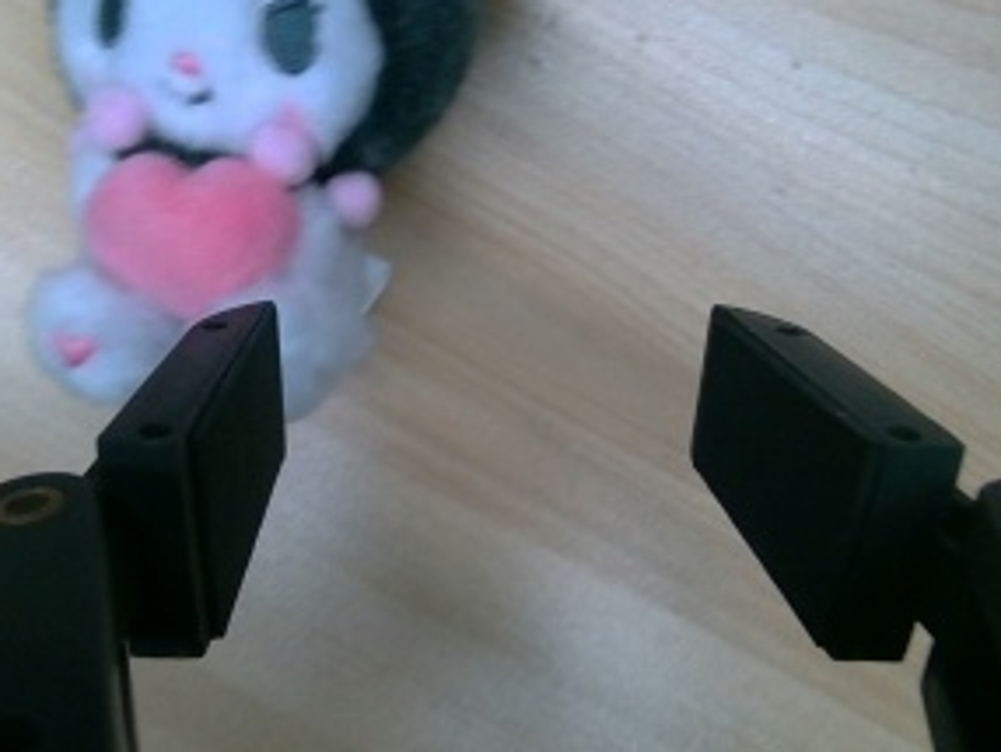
Question: In this image, is the pink heart near (x=190, y=232) narrower than 60mm?
Answer: yes

Question: From this vantage point, how far off is the pink heart near (x=190, y=232)?
Answer: Its depth is about 111mm.

